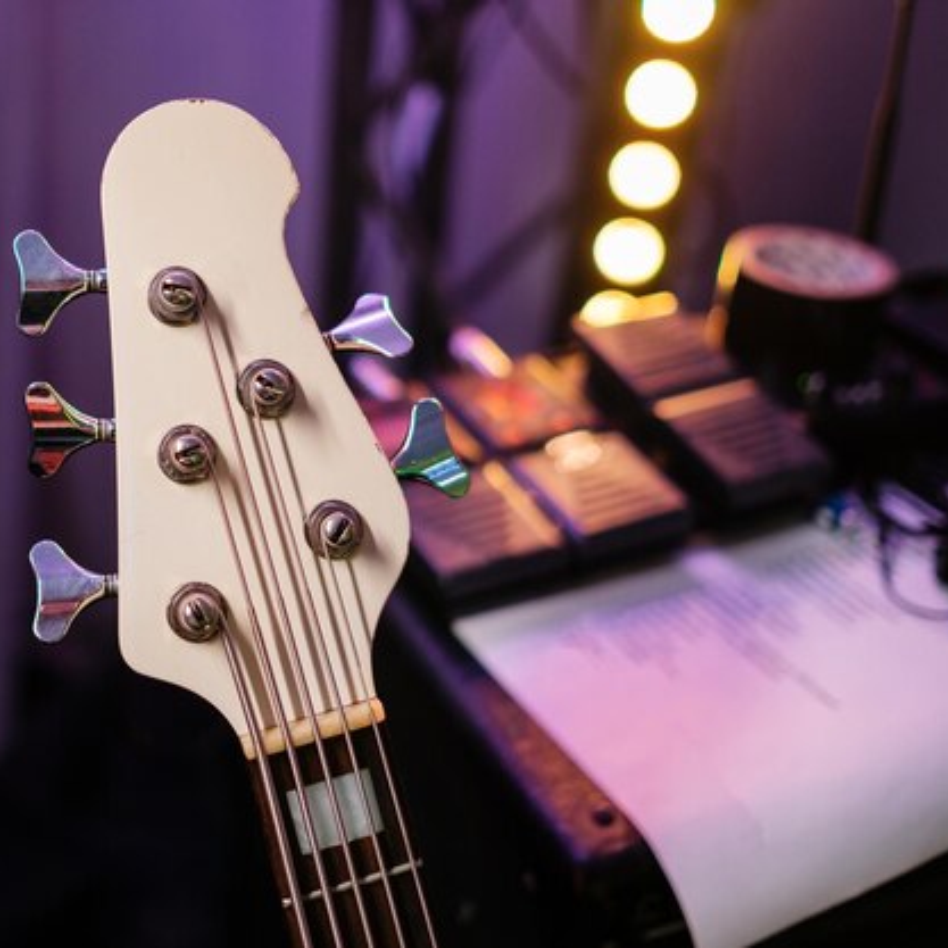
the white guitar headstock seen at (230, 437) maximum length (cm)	21.1
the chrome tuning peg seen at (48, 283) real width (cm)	3.2
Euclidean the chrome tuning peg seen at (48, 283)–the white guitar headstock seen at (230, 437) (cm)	7.7
